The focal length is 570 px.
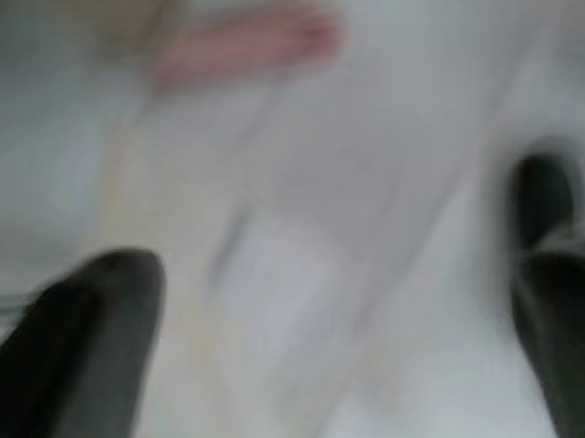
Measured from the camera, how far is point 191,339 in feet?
2.331

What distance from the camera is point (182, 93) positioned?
777 mm

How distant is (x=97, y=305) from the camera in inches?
2.85

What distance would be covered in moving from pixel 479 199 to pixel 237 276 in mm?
298

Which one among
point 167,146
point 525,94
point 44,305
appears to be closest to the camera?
point 44,305

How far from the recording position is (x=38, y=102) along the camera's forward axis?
0.836 m

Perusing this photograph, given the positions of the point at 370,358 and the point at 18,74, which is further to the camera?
the point at 18,74

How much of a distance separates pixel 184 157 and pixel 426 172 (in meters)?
0.324

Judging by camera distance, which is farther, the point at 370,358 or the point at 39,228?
the point at 39,228

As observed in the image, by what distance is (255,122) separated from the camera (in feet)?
2.395

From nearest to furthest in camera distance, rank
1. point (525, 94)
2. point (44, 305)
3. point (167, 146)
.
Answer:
1. point (44, 305)
2. point (525, 94)
3. point (167, 146)

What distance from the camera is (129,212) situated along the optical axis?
788 millimetres

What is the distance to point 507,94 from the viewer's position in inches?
24.61

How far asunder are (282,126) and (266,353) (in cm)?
27.8

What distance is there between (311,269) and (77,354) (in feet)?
1.993

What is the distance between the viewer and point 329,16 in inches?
28.58

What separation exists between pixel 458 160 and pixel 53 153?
1.854 ft

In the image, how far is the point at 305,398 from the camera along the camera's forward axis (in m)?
0.661

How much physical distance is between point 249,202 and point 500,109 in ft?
1.019

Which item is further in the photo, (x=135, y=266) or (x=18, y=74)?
(x=18, y=74)

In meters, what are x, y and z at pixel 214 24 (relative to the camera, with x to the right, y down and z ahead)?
(-0.106, -0.266, 0.784)

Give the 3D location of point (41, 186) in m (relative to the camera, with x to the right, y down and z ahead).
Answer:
(-0.364, -0.047, 0.828)

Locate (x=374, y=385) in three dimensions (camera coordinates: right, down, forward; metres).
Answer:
(0.093, 0.189, 0.643)
